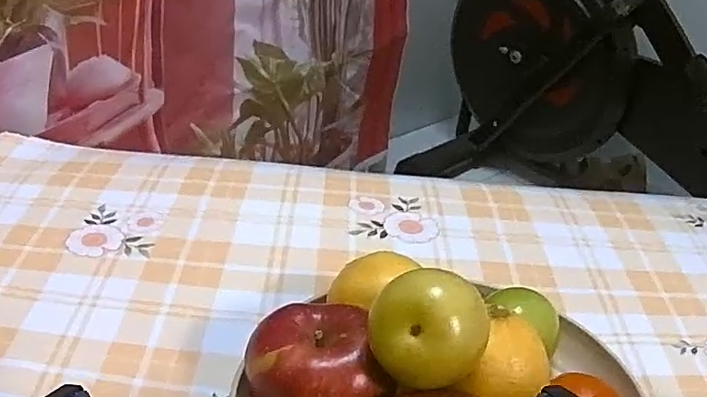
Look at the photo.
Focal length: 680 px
If the image's left-right axis were kept as is, which side of the red apple at (314, 368) would the green apple at (429, 326) be on: left or right? -> right
If every pixel's x is replaced by the image width minus x, which side of the green apple at (429, 326) does the red apple at (314, 368) land on, right or left? -> right
